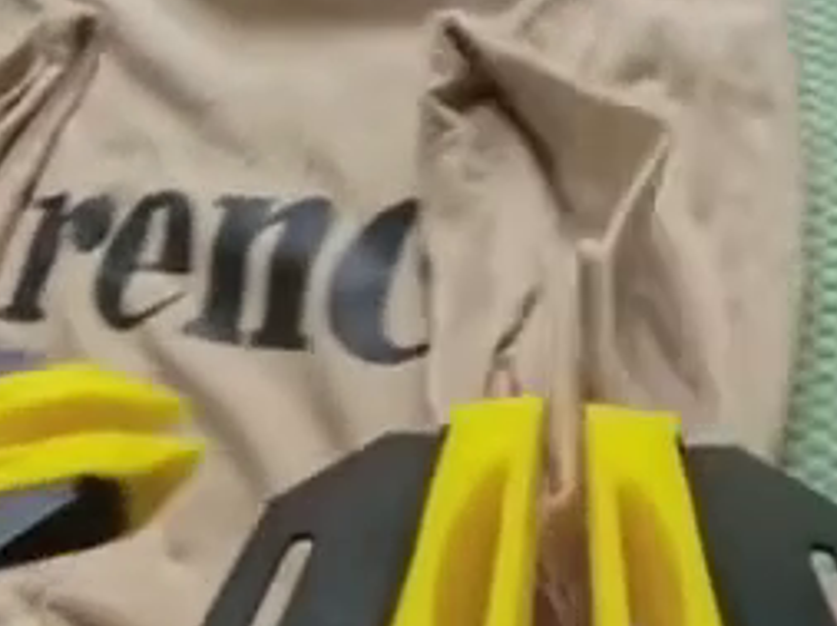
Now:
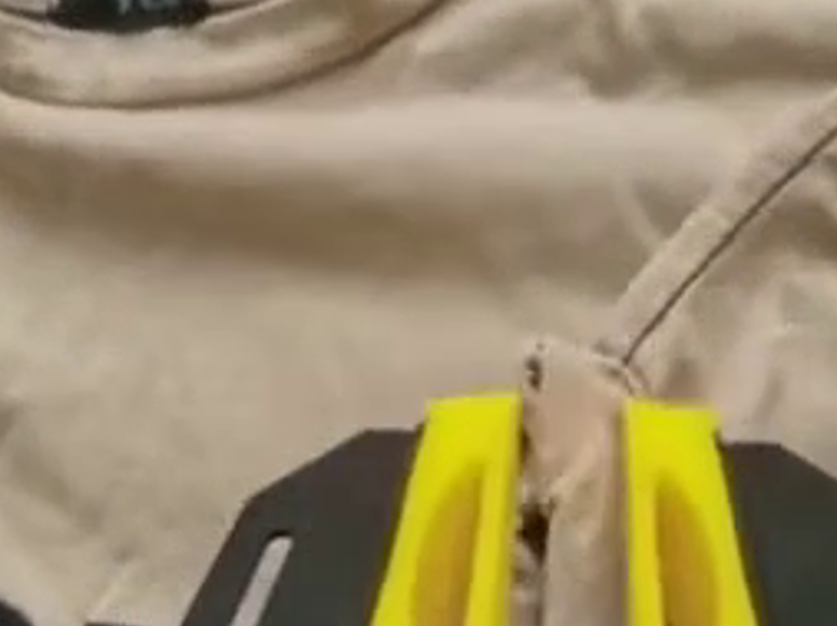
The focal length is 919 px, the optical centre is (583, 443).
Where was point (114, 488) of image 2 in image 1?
[254, 132]
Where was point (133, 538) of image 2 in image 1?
[261, 154]
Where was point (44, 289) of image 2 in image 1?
[236, 48]
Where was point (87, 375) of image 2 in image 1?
[250, 83]
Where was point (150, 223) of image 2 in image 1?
[295, 12]
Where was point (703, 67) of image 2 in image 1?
out of view
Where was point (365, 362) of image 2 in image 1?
[388, 60]
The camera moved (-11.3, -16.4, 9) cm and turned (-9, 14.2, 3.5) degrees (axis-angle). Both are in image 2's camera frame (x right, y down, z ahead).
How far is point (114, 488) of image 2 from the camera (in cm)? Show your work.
Same point in image 1: (254, 132)
Lens distortion: too large to triangulate
Depth by eye ≈ 17.4 cm
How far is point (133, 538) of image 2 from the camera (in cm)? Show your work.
Same point in image 1: (261, 154)
Lens distortion: too large to triangulate
Depth by eye ≈ 17.3 cm
